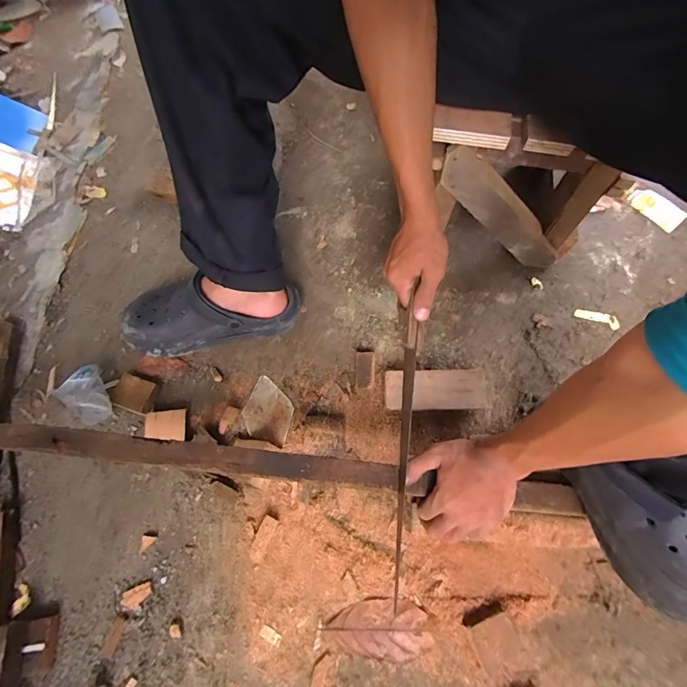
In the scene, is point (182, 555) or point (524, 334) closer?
point (182, 555)

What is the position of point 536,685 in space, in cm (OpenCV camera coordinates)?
(24.0, 42.6, 48.2)

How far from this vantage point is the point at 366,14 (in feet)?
1.031

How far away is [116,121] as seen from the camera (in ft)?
2.762

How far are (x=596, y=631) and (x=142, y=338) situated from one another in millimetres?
741

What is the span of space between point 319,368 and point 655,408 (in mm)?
469

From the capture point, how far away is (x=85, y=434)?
47.7 centimetres

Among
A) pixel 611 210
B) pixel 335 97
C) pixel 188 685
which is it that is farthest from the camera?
pixel 335 97

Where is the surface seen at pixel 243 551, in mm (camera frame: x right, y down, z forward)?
(-138, 288, 535)

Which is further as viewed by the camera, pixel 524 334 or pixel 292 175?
pixel 292 175

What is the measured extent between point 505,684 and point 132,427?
2.035ft

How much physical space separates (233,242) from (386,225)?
33.0cm

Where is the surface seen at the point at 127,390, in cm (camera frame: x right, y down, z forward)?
(-33.0, 7.2, 59.2)

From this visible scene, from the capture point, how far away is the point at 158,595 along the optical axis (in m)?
0.520

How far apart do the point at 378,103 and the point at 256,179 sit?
190 mm

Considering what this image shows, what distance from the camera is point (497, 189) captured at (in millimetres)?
551

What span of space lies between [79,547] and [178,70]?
624 millimetres

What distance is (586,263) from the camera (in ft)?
2.303

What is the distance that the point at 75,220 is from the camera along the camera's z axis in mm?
738

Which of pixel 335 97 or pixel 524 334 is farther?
pixel 335 97

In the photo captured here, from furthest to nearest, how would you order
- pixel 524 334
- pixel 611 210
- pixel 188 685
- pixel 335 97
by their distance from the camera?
pixel 335 97 > pixel 611 210 > pixel 524 334 > pixel 188 685

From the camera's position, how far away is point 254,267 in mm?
544

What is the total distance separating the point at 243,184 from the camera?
1.560ft
